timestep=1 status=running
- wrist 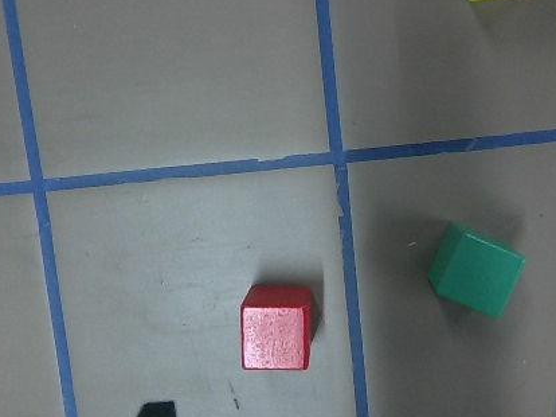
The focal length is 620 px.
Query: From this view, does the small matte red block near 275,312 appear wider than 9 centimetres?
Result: No.
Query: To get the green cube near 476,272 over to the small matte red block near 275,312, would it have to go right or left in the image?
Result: Left.
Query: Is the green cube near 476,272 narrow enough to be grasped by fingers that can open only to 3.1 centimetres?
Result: No.
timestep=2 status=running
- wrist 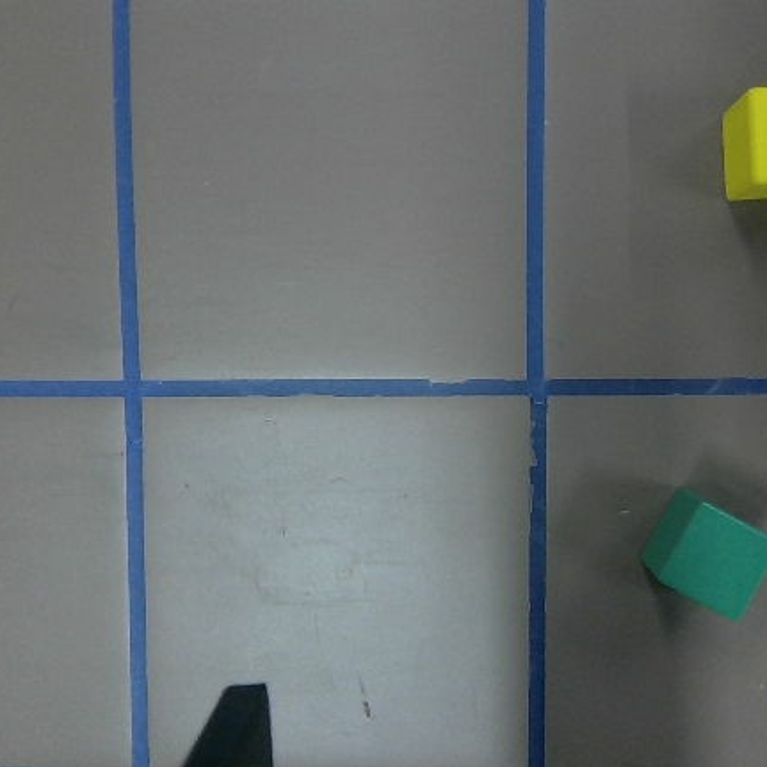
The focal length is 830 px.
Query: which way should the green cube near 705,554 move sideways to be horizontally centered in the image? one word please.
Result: Left.
